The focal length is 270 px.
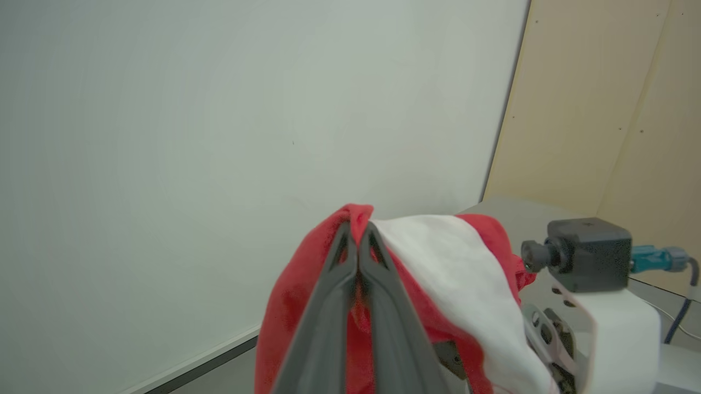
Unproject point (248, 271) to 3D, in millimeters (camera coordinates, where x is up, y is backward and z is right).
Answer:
(-165, -705, -269)

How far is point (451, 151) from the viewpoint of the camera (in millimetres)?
1281

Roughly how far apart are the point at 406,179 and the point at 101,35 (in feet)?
3.12

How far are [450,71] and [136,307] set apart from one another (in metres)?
1.28

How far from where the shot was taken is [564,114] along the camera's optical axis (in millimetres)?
1227

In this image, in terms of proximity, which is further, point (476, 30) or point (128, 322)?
point (476, 30)

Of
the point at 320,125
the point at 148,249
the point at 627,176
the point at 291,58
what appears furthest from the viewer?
the point at 627,176

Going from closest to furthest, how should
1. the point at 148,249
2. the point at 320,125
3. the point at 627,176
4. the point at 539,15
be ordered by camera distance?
the point at 148,249
the point at 320,125
the point at 627,176
the point at 539,15

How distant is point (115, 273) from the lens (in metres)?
0.50

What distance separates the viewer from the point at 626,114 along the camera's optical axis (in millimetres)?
1026

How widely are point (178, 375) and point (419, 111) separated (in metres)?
1.12

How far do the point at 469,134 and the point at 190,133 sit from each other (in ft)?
4.19

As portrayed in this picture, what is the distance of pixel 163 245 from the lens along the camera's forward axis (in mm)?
544

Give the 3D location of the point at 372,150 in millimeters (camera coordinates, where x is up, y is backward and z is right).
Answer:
(198, -905, 74)

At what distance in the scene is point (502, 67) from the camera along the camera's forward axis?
1.41 m

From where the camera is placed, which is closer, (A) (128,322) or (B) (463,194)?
(A) (128,322)

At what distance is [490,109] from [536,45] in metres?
0.35

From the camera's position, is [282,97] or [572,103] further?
[572,103]

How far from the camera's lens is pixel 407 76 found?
0.92 m

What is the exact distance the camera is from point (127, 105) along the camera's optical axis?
1.456 ft

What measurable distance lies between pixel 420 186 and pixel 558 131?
0.76 meters

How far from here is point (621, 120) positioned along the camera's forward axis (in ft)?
3.43

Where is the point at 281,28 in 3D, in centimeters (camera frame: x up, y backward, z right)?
(40.6, -58.6, -15.4)
